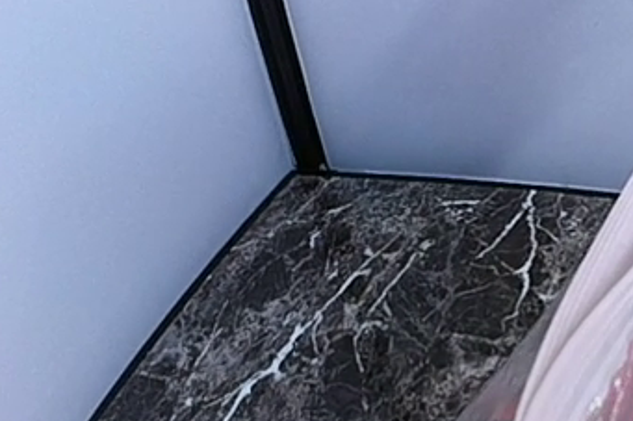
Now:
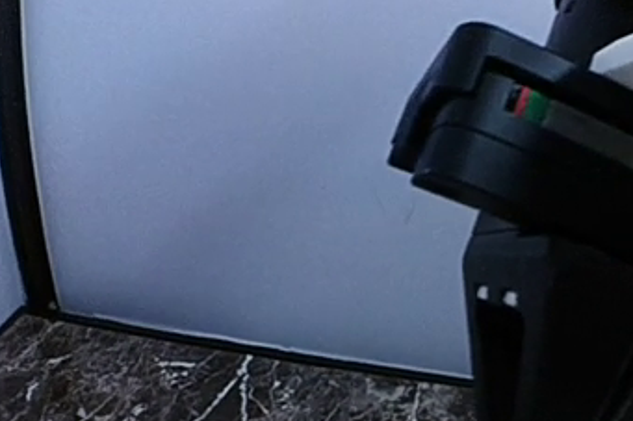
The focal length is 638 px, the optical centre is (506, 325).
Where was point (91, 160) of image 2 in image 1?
[354, 23]
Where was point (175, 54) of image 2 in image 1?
out of view
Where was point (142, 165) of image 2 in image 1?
[407, 22]
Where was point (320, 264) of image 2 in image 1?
[596, 100]
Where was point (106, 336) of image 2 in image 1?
[385, 184]
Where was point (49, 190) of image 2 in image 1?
[311, 58]
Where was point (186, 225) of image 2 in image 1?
[458, 73]
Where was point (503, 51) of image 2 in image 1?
moved
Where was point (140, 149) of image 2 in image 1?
[403, 6]
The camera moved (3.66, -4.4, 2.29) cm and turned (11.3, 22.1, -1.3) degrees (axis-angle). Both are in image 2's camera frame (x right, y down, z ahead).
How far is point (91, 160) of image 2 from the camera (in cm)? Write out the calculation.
Match in image 1: (354, 23)
Lens distortion: too large to triangulate
Estimated depth ≈ 56.1 cm
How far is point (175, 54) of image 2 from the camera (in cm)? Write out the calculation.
Match in image 1: out of view, so can't triangulate
Estimated depth ≈ 50.9 cm
